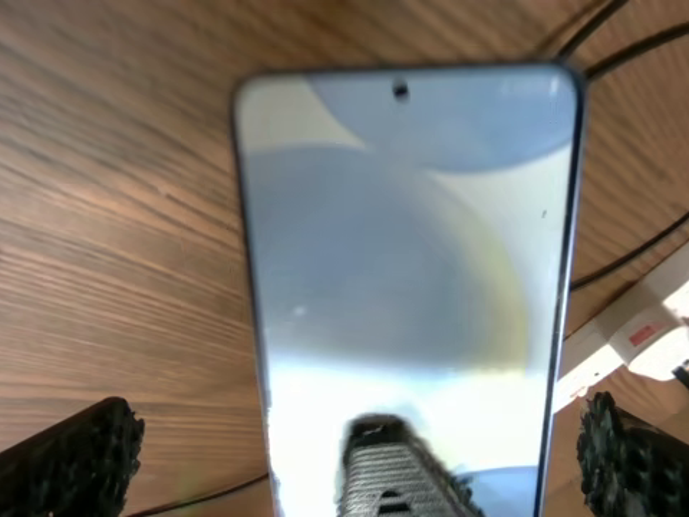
Q1. distance camera the spot at pixel (119, 32)
1: 7.0 cm
2: 15.2 cm
3: 3.2 cm
A1. 2: 15.2 cm

Q2. Between the spot at pixel (365, 376) and the spot at pixel (119, 32), what's the distance?
1: 13.3 cm
2: 7.6 cm
A2. 1: 13.3 cm

Q3. Please tell me the depth of the spot at pixel (81, 389) as seen from the camera.
1: 26.1 cm
2: 11.9 cm
A3. 1: 26.1 cm

Q4. The spot at pixel (313, 405) vs the spot at pixel (465, 112): is the first one farther from the camera?
1: Yes
2: No
A4. 1: Yes

Q5. How far from the spot at pixel (564, 210) is the spot at pixel (76, 175)?
1: 17.0 cm
2: 8.1 cm
3: 1.8 cm
4: 3.8 cm
A5. 1: 17.0 cm

Q6. How far does the spot at pixel (564, 210) lie from the point of view of this shot?
1: 6.4 cm
2: 9.7 cm
A6. 2: 9.7 cm

Q7. Could you estimate how far the spot at pixel (365, 376) is from the camera?
1: 5.8 cm
2: 11.5 cm
A7. 2: 11.5 cm

